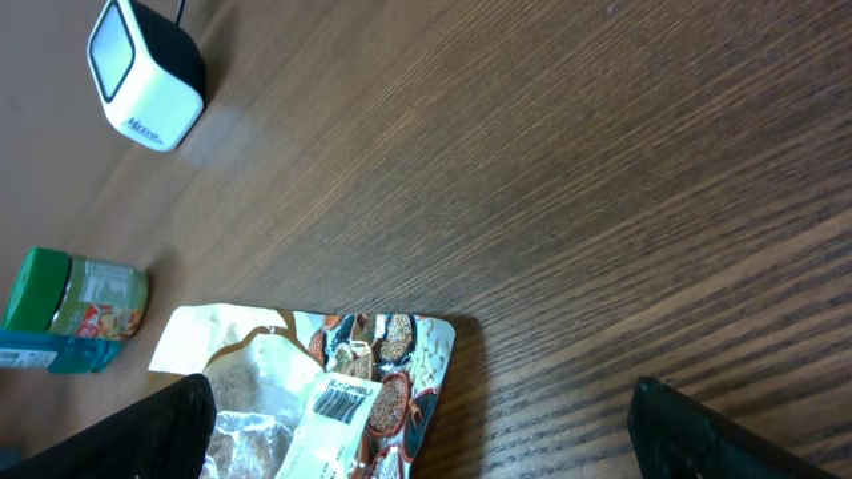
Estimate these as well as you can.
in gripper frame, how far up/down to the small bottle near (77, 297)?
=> Shift 4.3 inches down.
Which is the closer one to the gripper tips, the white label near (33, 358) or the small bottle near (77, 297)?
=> It's the small bottle that's closer.
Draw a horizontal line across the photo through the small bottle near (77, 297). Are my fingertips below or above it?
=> The fingertips appear below the small bottle near (77, 297) in the photo.
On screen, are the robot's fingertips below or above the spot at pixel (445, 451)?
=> The robot's fingertips appear above the spot at pixel (445, 451) in the image.
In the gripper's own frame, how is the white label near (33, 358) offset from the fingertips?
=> Go 13.3 inches left, 7.0 inches down and 8.7 inches forward.
